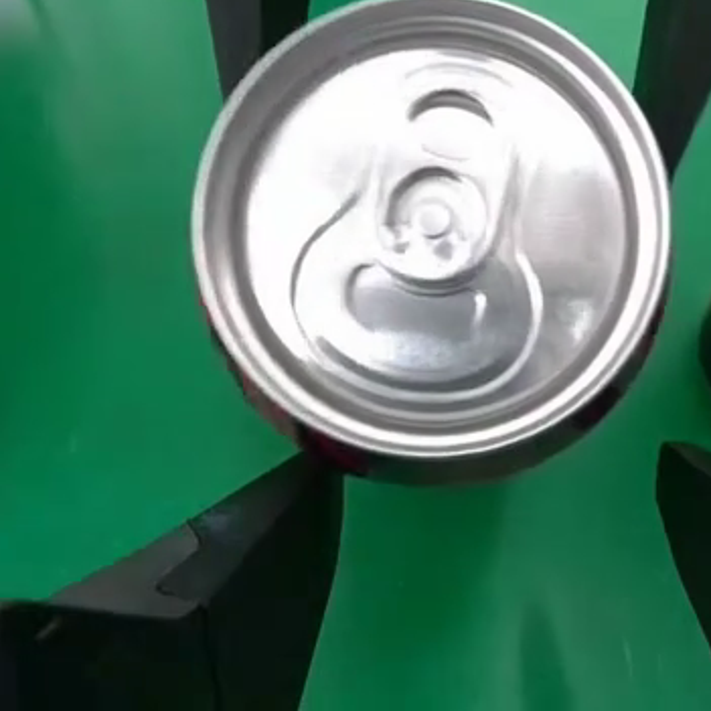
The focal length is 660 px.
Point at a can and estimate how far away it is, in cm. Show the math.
Position in the image: (434, 235)
Opposite edges: (193, 238), (669, 238)
Span in pixels = 669 − 193 = 476 px
Actual span ≈ 6.2 cm
Distance from the camera = focal length × actual span / span in pixels = 660 × 6.2 / 476 = 8.6 cm
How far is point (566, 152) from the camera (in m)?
0.089
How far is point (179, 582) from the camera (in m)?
0.060
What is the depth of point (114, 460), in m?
0.184
